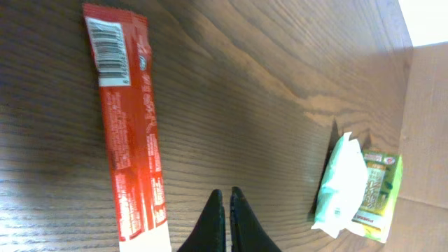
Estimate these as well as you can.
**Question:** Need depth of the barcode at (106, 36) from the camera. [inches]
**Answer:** I'd estimate 4.4 inches.

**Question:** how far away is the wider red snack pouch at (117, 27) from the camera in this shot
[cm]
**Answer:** I'd estimate 11.5 centimeters.

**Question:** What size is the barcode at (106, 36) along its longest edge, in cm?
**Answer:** Roughly 3.2 centimeters.

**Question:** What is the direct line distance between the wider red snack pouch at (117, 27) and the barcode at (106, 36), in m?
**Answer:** I get 0.007 meters.

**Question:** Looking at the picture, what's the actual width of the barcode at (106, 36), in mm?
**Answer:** Best guess: 15 millimeters.

